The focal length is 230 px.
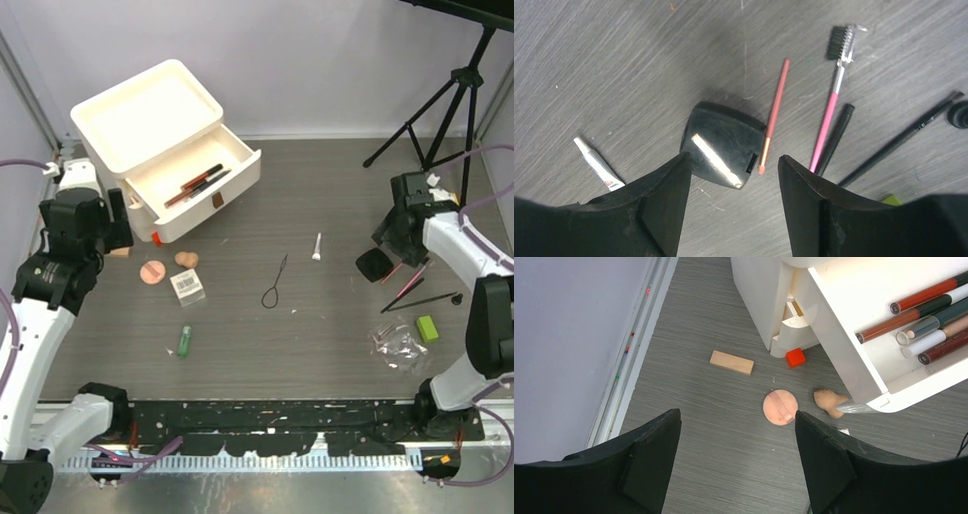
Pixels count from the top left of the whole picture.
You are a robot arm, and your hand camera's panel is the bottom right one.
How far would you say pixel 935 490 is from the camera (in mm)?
47

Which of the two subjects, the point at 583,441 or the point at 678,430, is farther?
the point at 583,441

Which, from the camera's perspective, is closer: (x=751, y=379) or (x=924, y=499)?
(x=924, y=499)

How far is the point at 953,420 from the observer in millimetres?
376

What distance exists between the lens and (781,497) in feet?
1.221

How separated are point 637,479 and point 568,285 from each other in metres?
0.380

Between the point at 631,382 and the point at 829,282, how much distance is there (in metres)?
0.363

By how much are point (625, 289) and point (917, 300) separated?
48.3cm

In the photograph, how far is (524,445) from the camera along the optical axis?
13.05 inches

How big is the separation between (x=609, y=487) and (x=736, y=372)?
1.158 ft

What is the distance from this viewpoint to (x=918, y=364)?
0.241 metres

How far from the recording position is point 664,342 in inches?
17.21

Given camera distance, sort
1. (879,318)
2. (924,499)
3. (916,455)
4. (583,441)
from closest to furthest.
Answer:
(924,499), (879,318), (916,455), (583,441)

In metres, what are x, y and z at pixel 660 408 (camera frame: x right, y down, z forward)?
(-0.143, 0.038, 0.414)

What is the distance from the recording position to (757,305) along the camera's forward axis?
0.353 metres

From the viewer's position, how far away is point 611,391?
0.458 meters

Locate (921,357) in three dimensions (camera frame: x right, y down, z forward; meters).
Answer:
(0.188, -0.031, 0.237)
